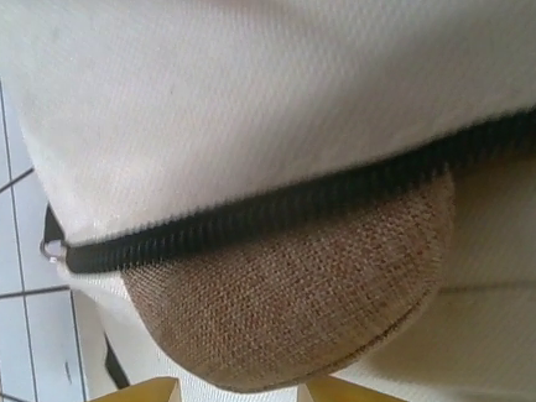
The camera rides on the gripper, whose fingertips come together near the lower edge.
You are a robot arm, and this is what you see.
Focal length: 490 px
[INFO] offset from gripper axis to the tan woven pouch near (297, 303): Right 0.8 cm and up 3.0 cm
